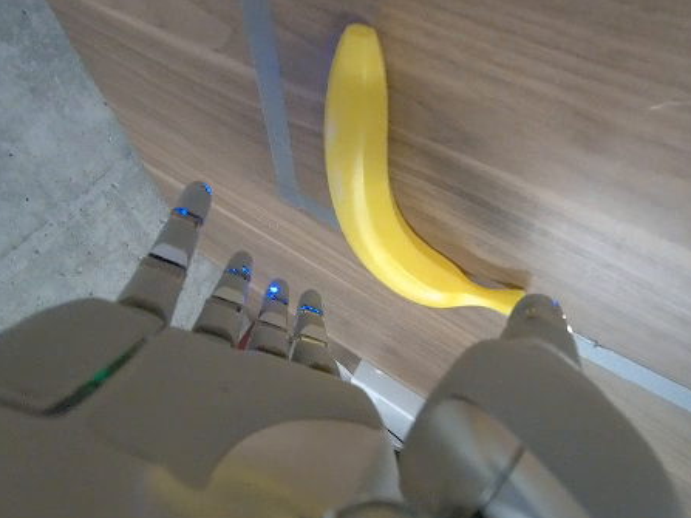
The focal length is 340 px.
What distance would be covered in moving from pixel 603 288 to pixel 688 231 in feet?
0.150

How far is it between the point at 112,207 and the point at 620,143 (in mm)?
481

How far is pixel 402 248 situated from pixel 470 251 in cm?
4.2

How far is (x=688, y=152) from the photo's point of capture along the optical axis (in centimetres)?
12.1

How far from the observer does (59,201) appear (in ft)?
1.164

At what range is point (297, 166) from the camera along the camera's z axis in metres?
0.250

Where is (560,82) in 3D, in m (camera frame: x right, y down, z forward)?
(0.077, -0.058, 0.128)

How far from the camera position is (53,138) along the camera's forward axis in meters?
0.331

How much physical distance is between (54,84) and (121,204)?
0.456 feet

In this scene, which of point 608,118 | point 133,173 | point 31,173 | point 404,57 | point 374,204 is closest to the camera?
point 608,118

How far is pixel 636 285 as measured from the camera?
166mm

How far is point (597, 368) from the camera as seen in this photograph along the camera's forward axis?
0.221 m

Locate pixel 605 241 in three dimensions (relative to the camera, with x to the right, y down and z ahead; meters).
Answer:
(0.118, -0.007, 0.160)

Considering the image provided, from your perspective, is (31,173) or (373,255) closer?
(373,255)

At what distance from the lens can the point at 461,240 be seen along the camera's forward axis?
21.0 centimetres

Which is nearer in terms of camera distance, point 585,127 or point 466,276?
point 585,127

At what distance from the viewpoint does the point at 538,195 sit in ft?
0.534

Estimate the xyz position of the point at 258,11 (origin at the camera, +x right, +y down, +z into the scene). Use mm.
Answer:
(-45, -117, 178)

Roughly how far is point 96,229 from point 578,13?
47.1cm

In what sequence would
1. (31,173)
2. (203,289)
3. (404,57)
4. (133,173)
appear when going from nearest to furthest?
(404,57) < (31,173) < (133,173) < (203,289)

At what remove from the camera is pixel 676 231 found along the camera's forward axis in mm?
140

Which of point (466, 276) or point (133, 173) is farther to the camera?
point (133, 173)
